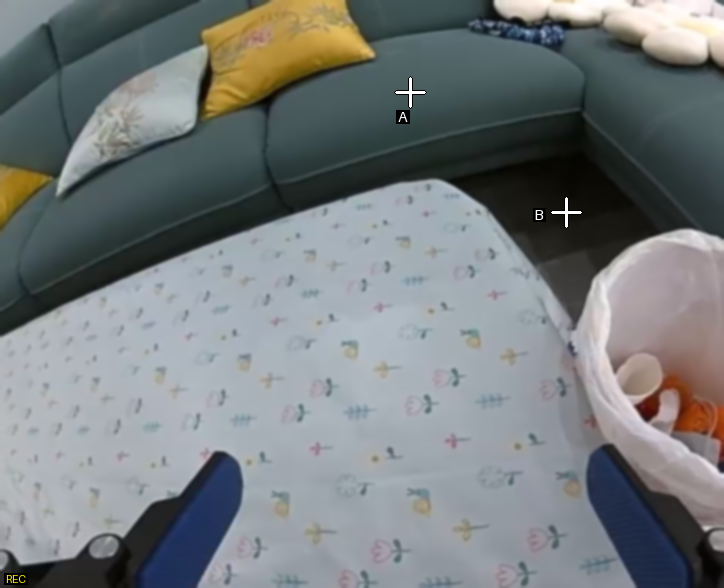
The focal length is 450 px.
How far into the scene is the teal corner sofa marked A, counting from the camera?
0.835 m
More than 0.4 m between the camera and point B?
yep
